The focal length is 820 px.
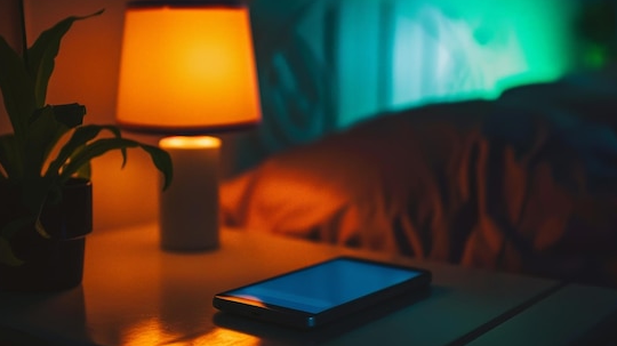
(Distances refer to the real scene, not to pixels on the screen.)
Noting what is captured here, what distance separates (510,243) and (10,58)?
654mm

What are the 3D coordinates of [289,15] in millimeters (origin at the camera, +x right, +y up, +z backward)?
(-37, 309, -1600)

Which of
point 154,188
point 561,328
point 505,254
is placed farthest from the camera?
point 154,188

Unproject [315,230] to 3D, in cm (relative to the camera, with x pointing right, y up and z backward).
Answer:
(1, -9, -124)

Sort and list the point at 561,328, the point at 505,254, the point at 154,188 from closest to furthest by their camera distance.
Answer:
the point at 561,328 → the point at 505,254 → the point at 154,188

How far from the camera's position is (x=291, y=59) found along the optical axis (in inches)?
63.2

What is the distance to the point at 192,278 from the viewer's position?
3.32 feet

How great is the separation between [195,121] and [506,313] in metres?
0.50

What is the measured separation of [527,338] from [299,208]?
524mm

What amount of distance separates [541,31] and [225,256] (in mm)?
681

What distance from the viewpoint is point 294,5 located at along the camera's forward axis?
5.26ft

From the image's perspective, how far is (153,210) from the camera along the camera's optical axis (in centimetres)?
141

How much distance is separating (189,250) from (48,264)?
0.27 metres

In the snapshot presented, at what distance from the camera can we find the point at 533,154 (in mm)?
1091

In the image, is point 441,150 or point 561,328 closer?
point 561,328

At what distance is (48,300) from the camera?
0.90 m

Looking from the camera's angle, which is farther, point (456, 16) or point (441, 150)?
point (456, 16)

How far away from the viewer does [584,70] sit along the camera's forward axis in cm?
137

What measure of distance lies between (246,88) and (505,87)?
0.50 metres

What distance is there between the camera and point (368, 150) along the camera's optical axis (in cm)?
123

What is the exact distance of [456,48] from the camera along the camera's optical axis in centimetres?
148

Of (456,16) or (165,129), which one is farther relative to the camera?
(456,16)

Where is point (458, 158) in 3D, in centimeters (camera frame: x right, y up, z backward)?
(21, 2, -116)
